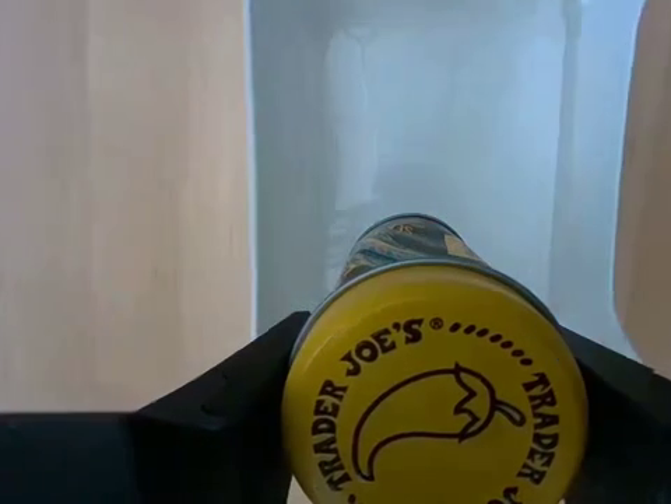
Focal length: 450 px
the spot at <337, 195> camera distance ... 9 inches.
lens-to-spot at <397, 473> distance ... 3 inches.
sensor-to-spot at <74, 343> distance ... 10 inches.
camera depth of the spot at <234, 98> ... 9 inches.
